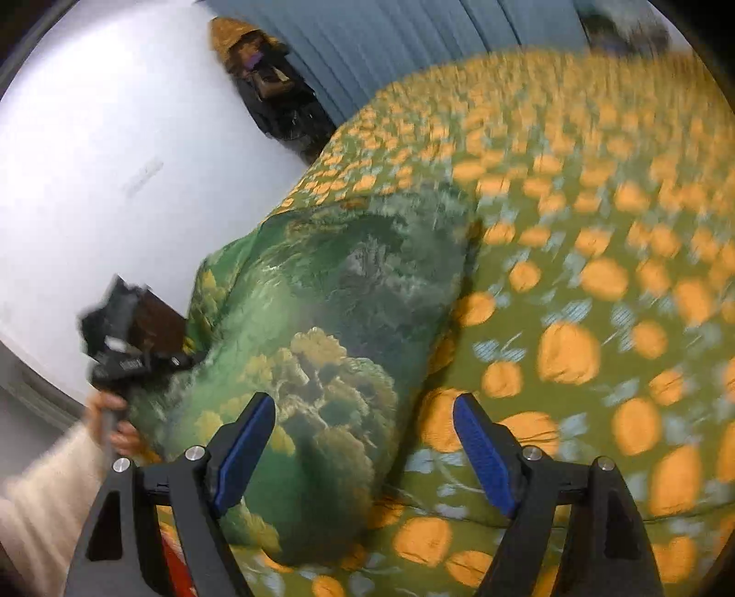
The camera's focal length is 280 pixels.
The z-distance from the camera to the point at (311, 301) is 20.1 centimeters.
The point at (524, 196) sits 26.7 centimeters from the camera.
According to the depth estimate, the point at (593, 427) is 12.0 centimeters from the camera.
